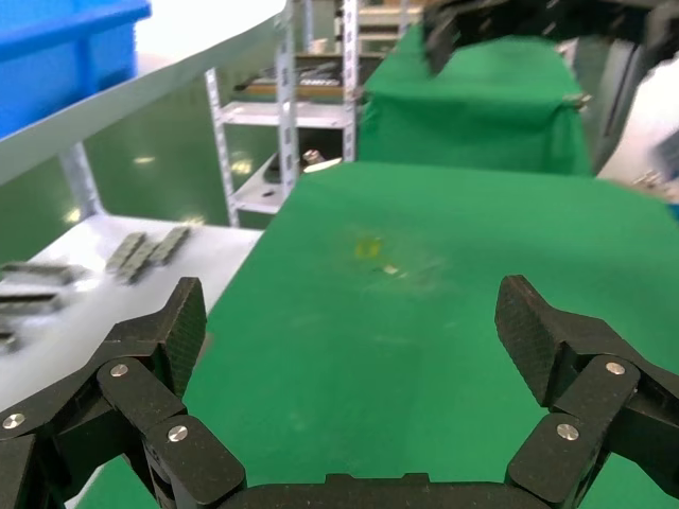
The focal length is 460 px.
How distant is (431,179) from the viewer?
0.77 metres

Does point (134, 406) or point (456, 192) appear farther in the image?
point (456, 192)

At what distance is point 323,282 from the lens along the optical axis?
0.56m

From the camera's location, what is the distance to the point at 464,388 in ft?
1.43

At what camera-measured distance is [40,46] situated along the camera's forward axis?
0.816 ft

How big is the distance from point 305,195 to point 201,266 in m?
0.20

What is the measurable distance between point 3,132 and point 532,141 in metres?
1.10

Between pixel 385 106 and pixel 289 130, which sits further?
pixel 385 106

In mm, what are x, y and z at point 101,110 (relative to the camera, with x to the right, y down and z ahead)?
(-165, -100, 311)

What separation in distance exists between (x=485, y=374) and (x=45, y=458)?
419 millimetres

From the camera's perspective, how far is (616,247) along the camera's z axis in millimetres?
617

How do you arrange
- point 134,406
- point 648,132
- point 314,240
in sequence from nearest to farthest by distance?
point 134,406
point 314,240
point 648,132

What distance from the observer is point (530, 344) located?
0.439 ft

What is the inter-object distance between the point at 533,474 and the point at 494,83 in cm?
123.7

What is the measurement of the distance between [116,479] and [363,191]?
1.722 ft

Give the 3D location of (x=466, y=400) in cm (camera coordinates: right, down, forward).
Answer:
(11.5, 13.3, 42.4)

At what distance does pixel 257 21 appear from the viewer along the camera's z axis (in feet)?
1.72

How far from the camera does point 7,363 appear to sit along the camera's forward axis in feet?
1.69

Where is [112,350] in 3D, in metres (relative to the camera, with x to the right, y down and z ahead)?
(-0.057, 0.024, 0.113)

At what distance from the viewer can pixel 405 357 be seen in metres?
0.46

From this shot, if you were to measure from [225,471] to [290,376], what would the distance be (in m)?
0.37

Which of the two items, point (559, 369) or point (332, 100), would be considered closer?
point (559, 369)

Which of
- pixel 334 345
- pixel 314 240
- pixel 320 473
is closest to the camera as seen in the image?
pixel 320 473
